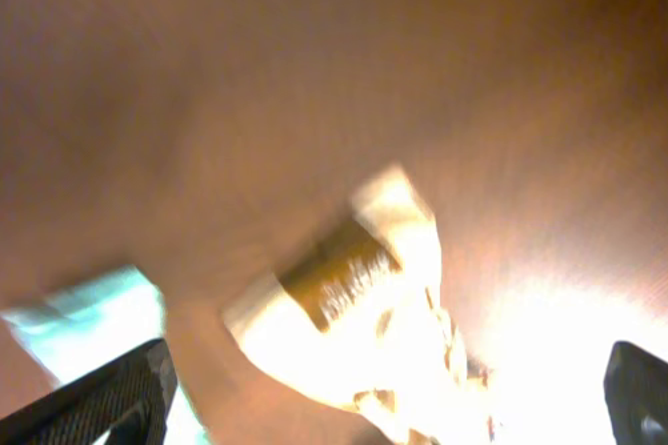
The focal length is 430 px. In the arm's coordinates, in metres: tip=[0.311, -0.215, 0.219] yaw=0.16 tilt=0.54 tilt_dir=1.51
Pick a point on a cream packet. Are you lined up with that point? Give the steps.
Cream packet: at (356, 300)
Spot straight below the gripper: (355, 286)
Gap right in the image: about 0.001 m
Gap up in the image: about -0.008 m
Image right, in the arm's axes = (cos(yaw), sin(yaw)) = (cos(0.16), sin(0.16)) = (0.987, 0.159)
Image up, in the arm's axes = (-sin(yaw), cos(yaw)) = (-0.159, 0.987)
Move = gap right * image right + gap up * image up = 0.001 * (0.987, 0.159) + (-0.008) * (-0.159, 0.987) = (0.002, -0.008) m
New position = tip + move = (0.311, -0.215) + (0.002, -0.008) = (0.313, -0.223) m
Distance to move = sqrt(0.002^2 + (-0.008)^2) = 0.008 m
Lined up (within 0.02 m)? 0.008 < 0.02, so yes
